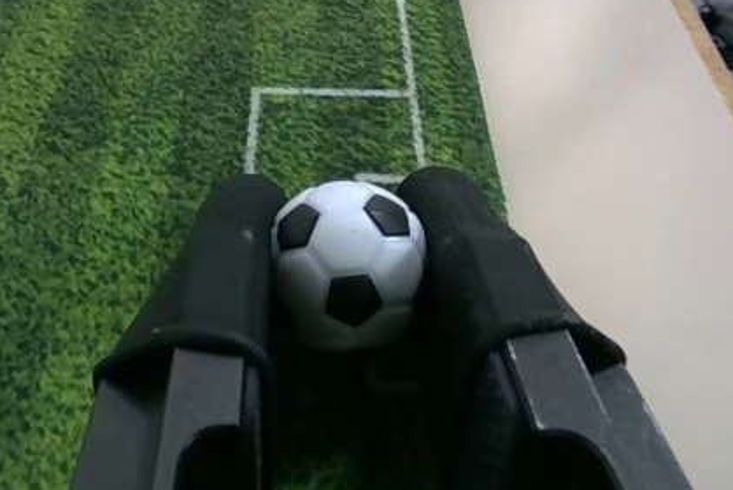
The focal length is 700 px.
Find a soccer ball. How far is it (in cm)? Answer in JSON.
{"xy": [348, 239], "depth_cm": 7.8}
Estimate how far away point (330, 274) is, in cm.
7.8
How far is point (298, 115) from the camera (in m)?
0.126
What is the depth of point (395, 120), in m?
0.126
